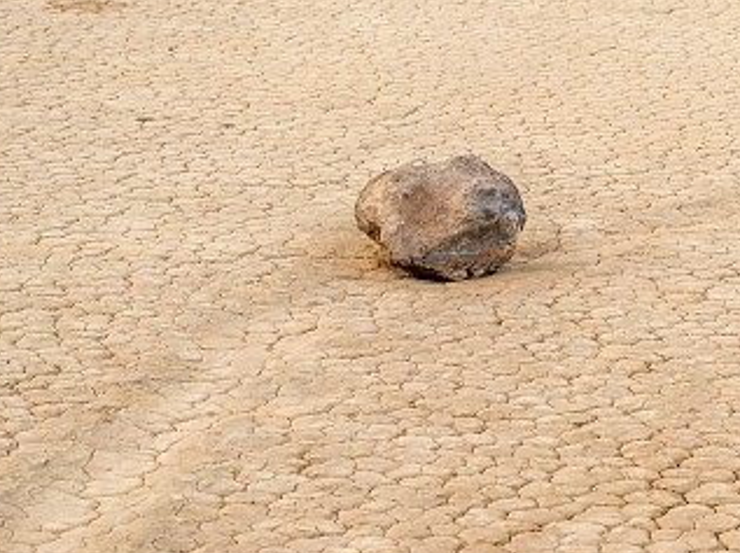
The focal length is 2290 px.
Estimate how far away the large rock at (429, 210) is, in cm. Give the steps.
Edges: (354, 218), (527, 218)
Physical size ≈ 38.8 cm
Size in the image = 527 − 354 = 173 px
Depth = focal length × physical size / size in the image = 2290 × 38.8 / 173 = 513.6 cm
